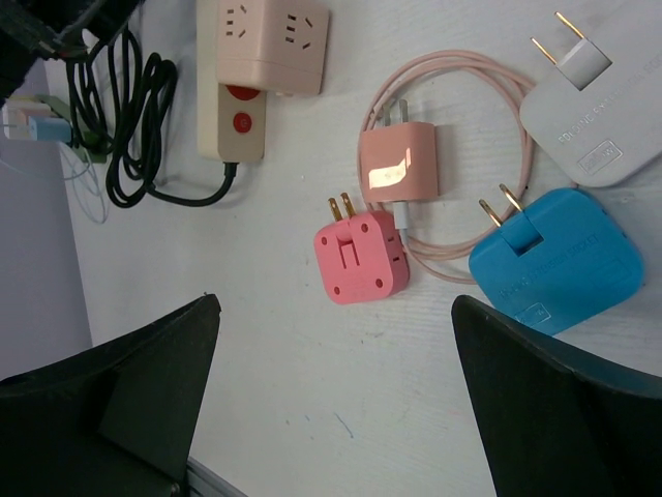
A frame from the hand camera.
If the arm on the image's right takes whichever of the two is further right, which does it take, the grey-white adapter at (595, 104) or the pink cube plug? the grey-white adapter
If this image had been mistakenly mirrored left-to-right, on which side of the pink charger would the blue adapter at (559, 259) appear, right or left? left
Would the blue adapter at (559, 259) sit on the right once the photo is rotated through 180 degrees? no
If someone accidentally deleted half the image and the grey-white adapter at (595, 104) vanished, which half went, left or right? right
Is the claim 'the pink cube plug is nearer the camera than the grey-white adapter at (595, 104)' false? yes
